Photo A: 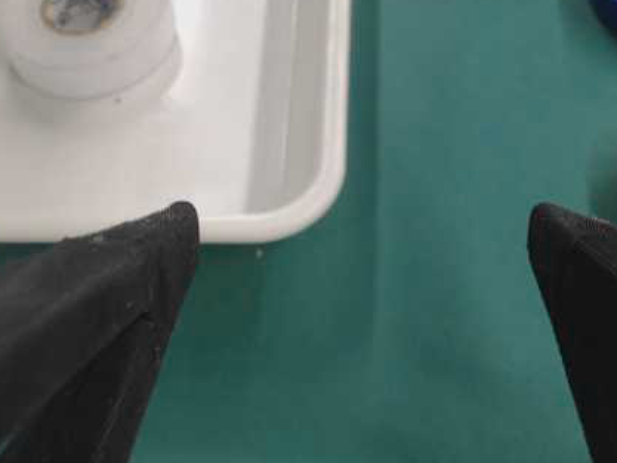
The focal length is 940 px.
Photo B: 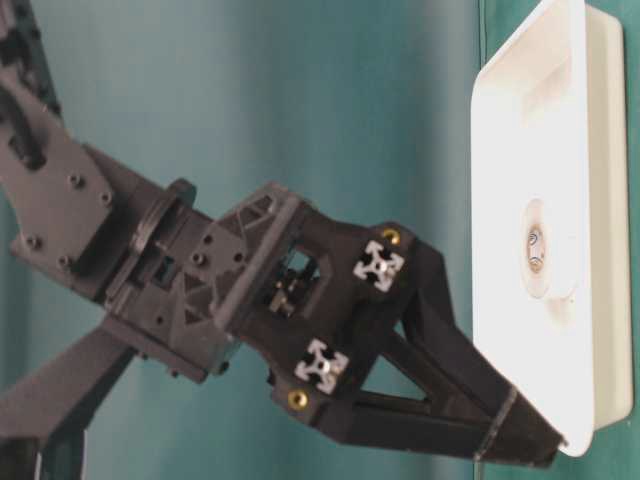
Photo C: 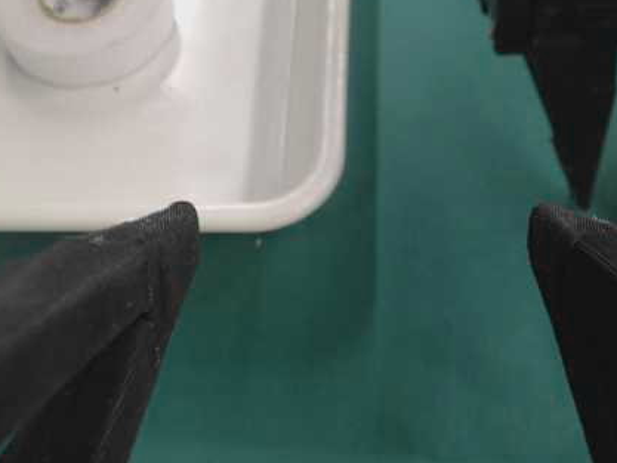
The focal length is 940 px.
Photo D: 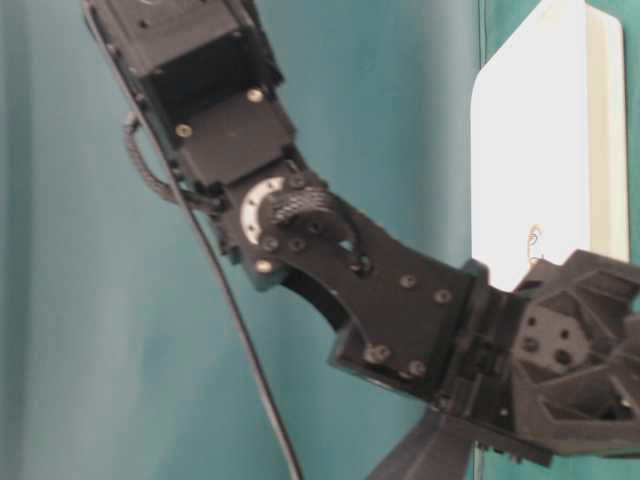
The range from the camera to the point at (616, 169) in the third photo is 377 millimetres.
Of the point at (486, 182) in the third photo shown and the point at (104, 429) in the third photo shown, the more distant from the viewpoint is the point at (486, 182) in the third photo shown.
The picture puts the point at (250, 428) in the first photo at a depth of 334 millimetres.
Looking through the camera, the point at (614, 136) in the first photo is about 390 millimetres away.
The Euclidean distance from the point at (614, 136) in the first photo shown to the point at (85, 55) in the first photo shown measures 226 millimetres.
